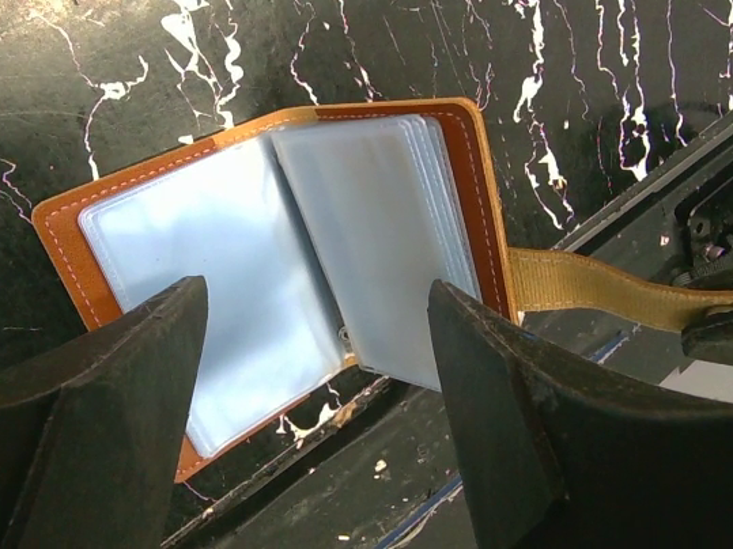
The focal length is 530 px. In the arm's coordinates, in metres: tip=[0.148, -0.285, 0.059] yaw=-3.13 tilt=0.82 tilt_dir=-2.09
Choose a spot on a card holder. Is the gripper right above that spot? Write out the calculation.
Card holder: at (294, 224)
Going straight down, the gripper lands at: (266, 262)
Gap right in the image: about 0.010 m
Gap up in the image: about 0.013 m
Image right, in the arm's axes = (cos(yaw), sin(yaw)) = (cos(-3.13), sin(-3.13)) = (-1.000, -0.012)
Image up, in the arm's axes = (-sin(yaw), cos(yaw)) = (0.012, -1.000)
Move = gap right * image right + gap up * image up = 0.010 * (-1.000, -0.012) + 0.013 * (0.012, -1.000) = (-0.010, -0.013) m
Target = tip + move = (0.148, -0.285) + (-0.010, -0.013) = (0.138, -0.298) m
Length of the move = sqrt((-0.010)^2 + (-0.013)^2) = 0.016 m
Lined up (within 0.02 m)? 0.016 < 0.02, so yes
